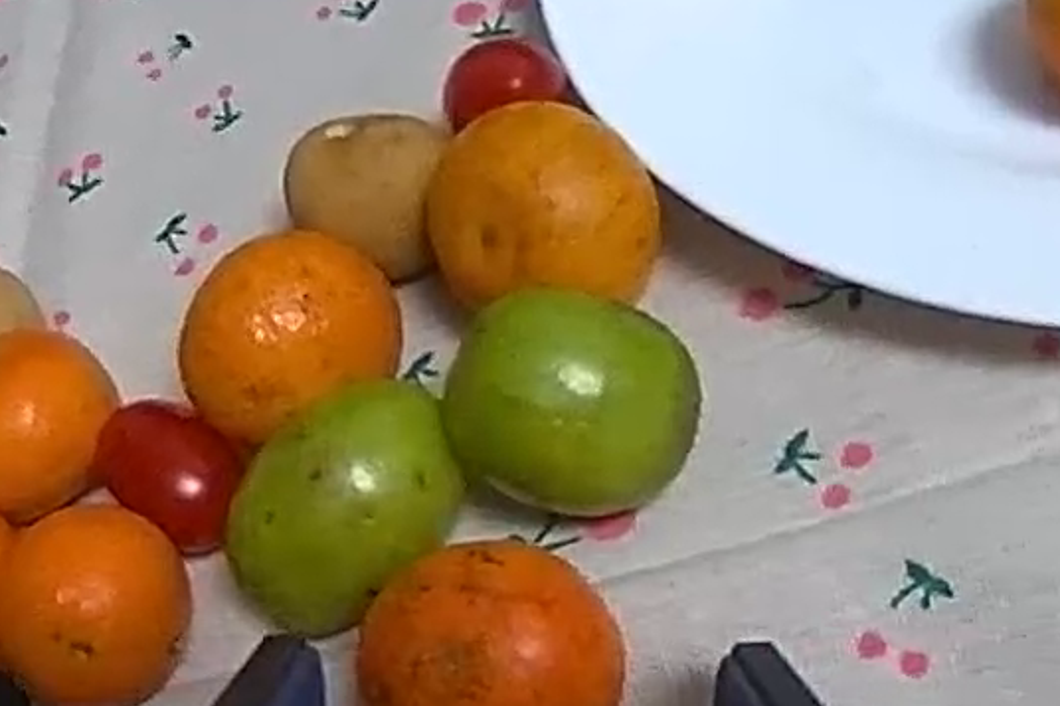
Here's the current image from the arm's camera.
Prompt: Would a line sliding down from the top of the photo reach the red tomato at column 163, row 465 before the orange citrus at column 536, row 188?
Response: no

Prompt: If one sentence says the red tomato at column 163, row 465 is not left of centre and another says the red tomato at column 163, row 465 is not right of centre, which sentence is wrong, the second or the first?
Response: the first

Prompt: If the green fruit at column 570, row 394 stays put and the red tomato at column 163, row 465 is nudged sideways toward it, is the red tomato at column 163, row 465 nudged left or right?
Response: right

